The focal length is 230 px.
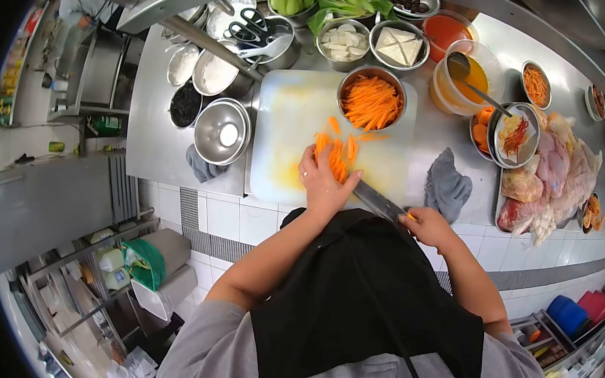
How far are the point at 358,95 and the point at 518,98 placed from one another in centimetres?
57.1

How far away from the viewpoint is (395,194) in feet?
1.700

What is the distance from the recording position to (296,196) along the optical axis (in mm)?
584

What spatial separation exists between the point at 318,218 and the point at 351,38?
1.396 feet

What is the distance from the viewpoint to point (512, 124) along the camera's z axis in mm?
337

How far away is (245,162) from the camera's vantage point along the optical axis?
2.070 ft

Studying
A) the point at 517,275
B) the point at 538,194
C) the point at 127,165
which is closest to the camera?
the point at 538,194

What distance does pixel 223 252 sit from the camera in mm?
1722

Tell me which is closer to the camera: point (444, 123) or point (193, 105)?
point (444, 123)

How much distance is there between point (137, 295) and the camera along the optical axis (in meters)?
1.361

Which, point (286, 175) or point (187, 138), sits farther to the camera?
point (187, 138)

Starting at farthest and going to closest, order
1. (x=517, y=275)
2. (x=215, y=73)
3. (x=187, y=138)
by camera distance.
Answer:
(x=517, y=275) > (x=187, y=138) > (x=215, y=73)

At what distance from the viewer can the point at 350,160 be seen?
1.698 feet

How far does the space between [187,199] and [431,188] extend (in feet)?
5.708

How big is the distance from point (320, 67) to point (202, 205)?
1.494 metres

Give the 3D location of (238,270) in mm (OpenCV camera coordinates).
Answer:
(-122, 150, 393)

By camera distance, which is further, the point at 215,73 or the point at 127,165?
the point at 127,165

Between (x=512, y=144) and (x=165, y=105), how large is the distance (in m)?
1.048

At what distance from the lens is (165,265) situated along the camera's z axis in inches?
55.34

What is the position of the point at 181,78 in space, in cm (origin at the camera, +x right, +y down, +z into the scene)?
(-40.0, -34.7, 58.9)

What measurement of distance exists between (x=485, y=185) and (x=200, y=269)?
207.5 cm

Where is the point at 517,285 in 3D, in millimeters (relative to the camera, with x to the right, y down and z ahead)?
(1963, 941, 1222)

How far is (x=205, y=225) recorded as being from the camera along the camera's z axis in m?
1.690
